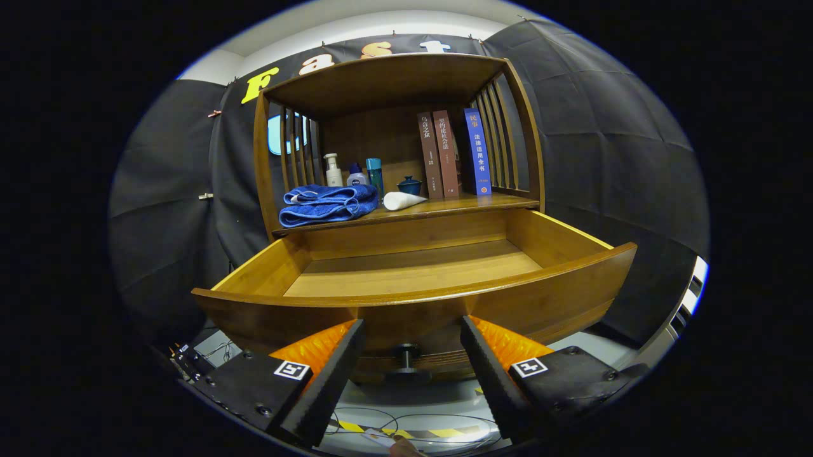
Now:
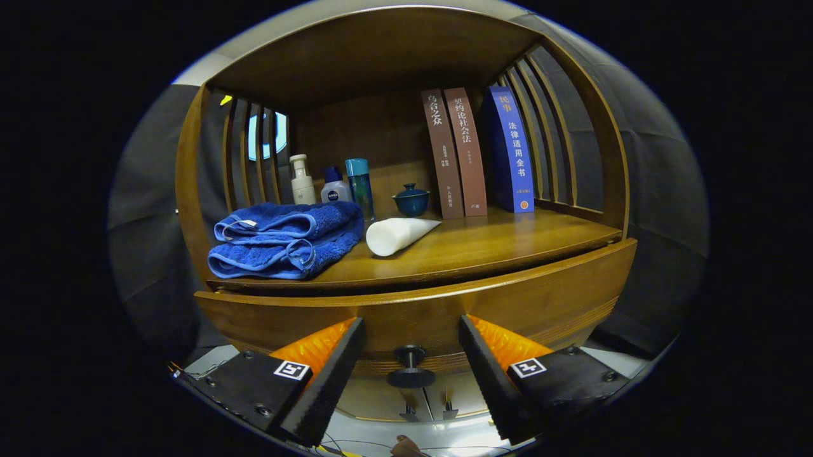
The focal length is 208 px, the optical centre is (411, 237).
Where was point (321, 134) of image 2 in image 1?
[342, 138]
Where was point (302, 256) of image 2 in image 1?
[352, 207]
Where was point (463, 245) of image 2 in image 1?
[435, 206]
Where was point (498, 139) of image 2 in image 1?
[468, 146]
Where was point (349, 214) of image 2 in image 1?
[371, 192]
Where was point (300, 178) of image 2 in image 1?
[333, 170]
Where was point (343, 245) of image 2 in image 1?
[369, 207]
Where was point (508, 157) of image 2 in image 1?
[473, 158]
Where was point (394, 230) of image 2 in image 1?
[399, 197]
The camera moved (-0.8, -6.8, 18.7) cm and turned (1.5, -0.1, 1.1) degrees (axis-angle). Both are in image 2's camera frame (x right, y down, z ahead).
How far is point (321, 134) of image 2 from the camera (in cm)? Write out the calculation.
In image 1: (342, 138)
Lens distortion: too large to triangulate
Estimated depth ~ 43.5 cm
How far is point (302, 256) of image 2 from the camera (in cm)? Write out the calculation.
In image 1: (352, 207)
Lens distortion: too large to triangulate
Estimated depth ~ 16.5 cm
